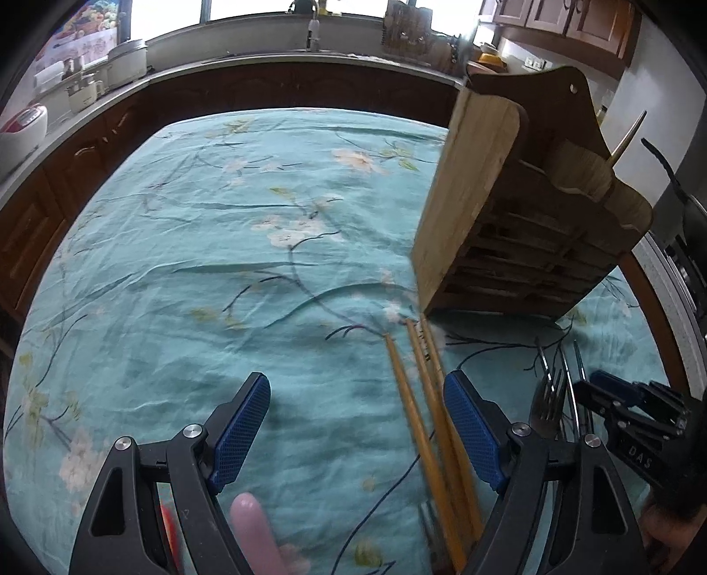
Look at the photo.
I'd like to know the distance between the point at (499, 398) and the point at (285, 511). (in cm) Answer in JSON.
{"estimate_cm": 14.3}
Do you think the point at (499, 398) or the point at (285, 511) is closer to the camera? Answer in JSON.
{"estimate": "point at (285, 511)"}
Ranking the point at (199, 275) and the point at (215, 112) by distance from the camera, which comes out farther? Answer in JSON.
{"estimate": "point at (215, 112)"}
